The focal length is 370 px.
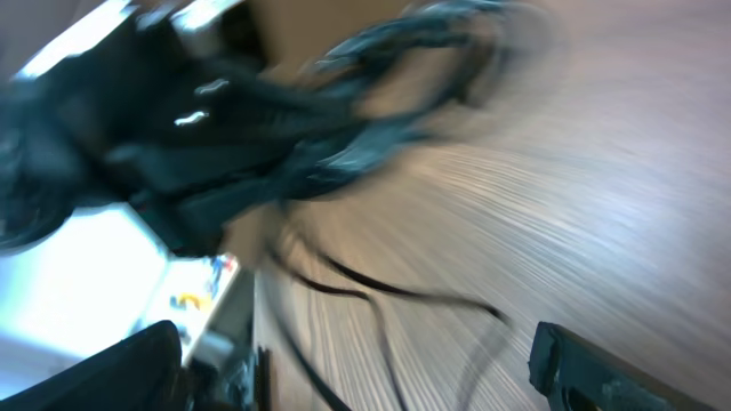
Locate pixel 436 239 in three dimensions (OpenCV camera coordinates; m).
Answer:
(0.068, 0.031, 0.338)

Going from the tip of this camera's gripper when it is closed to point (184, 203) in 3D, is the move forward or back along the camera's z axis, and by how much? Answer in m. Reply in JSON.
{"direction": "forward", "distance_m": 0.052}

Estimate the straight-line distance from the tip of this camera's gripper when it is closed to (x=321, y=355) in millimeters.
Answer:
360

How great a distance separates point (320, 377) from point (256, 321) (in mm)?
375

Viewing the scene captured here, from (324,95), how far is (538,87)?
0.24 meters

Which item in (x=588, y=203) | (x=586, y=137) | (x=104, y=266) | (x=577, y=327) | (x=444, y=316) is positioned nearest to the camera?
(x=577, y=327)

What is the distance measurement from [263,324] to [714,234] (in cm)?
66.0

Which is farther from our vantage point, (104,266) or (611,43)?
(104,266)

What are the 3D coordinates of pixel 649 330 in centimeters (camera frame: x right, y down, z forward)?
(12.8, 5.6, 16.3)

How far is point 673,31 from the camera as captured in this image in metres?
0.23

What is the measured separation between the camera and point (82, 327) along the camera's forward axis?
2225 millimetres

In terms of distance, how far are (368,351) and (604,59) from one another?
1.005 ft

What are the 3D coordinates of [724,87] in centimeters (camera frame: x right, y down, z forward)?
(18.3, -5.9, 18.5)

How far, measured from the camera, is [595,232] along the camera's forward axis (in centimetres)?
20.8

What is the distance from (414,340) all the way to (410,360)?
0.050 ft

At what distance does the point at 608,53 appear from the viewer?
0.26m

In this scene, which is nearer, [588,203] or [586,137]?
[588,203]

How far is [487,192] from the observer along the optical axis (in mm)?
308

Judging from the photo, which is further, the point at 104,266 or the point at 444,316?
the point at 104,266

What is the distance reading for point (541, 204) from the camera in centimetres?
25.1

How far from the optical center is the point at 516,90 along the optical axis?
0.34m

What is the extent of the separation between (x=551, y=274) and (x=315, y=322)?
1.091 feet

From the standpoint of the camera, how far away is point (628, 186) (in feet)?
0.67

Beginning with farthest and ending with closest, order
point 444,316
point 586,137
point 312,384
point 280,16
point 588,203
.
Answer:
point 280,16 → point 312,384 → point 444,316 → point 586,137 → point 588,203

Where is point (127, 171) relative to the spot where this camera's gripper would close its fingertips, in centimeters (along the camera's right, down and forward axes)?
(-8.5, -4.7, 3.8)

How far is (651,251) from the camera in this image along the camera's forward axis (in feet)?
0.58

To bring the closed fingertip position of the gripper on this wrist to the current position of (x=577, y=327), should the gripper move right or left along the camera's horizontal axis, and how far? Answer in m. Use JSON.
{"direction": "right", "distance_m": 0.112}
